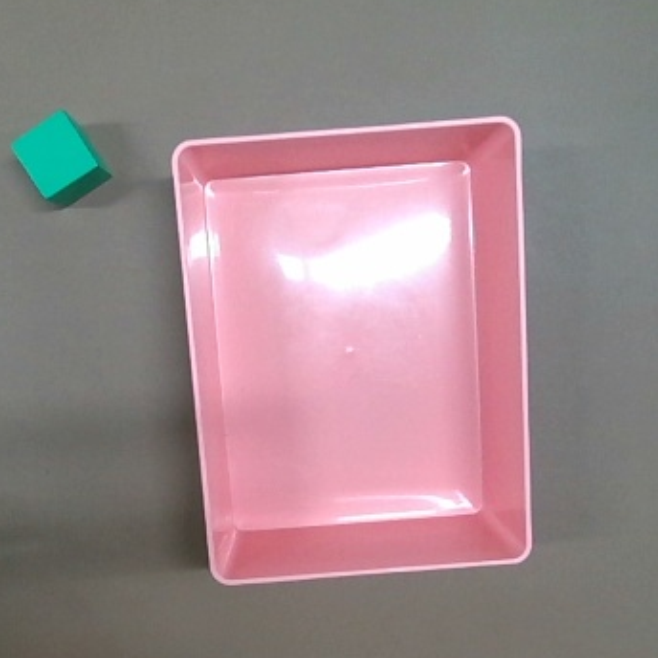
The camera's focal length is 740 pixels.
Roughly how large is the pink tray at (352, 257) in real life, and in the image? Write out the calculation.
Physical span ≈ 32.4 cm
Edge pixels: (345, 131), (377, 570)
Span in pixels = √((377 - 345)² + (570 - 131)²) = 440 px
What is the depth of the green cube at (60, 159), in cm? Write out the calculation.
Physical span ≈ 5.1 cm
Edge pixels: (33, 178), (89, 141)
Span in pixels = √((89 - 33)² + (178 - 141)²) = 67 px
Distance = focal length × physical span / span in pixels = 740 × 5.1 / 67 = 56.3 cm
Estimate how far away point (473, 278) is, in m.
0.613
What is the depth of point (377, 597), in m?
0.660
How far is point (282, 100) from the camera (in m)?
0.589
